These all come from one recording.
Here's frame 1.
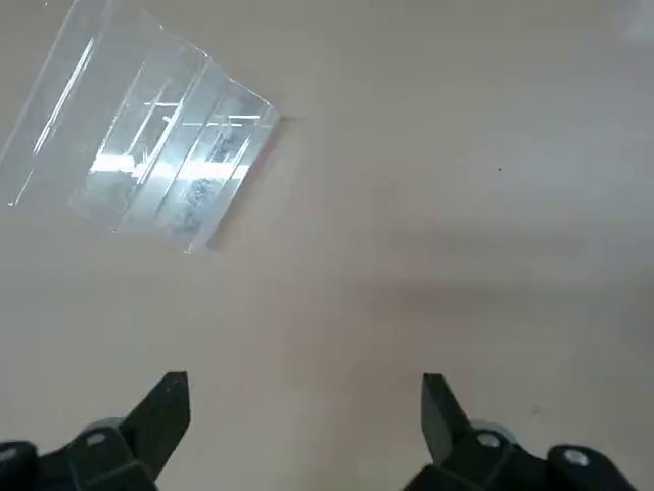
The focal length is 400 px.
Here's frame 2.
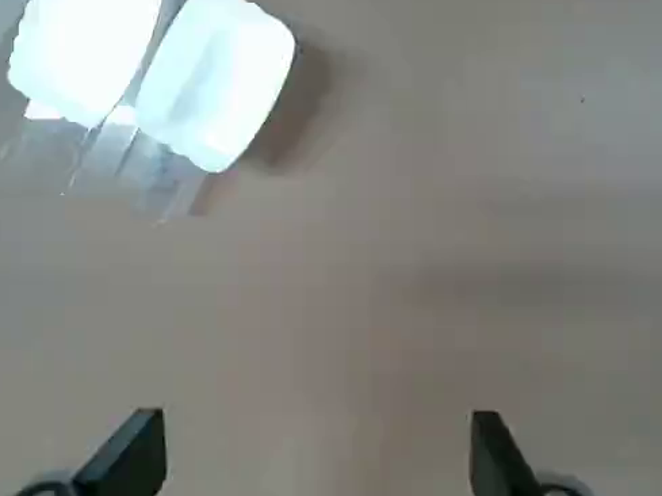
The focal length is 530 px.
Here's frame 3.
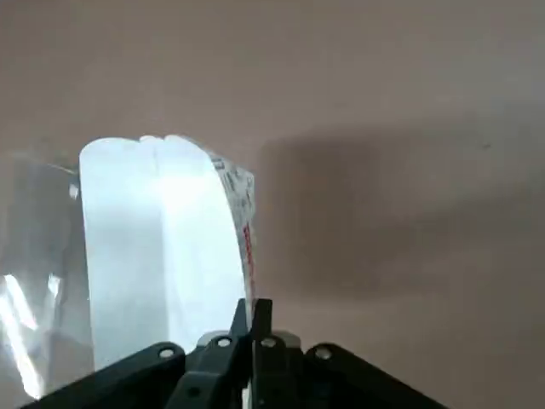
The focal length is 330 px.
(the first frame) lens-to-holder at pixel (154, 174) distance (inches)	23.5
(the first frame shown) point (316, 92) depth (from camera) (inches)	23.1
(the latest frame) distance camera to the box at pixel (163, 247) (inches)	7.7
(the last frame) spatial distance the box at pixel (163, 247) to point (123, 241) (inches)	0.9
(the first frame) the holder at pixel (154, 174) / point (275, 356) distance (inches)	13.3
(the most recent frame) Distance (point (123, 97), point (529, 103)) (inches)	14.8
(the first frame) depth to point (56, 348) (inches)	25.5
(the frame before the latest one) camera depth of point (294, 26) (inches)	22.7
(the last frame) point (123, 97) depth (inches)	13.6
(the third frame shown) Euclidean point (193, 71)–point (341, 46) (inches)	5.6
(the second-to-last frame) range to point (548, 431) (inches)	25.1
